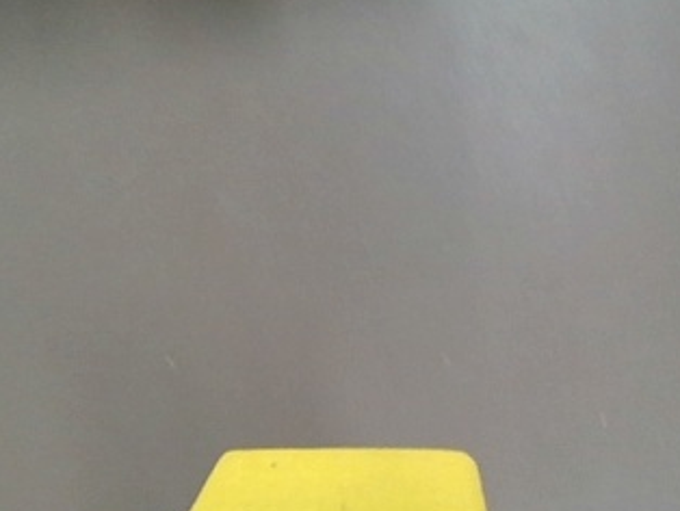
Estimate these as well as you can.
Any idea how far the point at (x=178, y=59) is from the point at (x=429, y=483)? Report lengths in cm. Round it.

Roughly 39 centimetres.

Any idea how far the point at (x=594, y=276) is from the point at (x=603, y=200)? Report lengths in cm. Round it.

Roughly 4 centimetres.

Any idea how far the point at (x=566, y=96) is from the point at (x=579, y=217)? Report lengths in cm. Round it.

Roughly 7 centimetres.

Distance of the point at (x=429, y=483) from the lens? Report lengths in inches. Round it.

Somewhere near 6 inches.

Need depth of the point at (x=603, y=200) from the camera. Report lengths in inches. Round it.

That's 18 inches.

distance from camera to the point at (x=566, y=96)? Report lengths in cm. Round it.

47 centimetres.

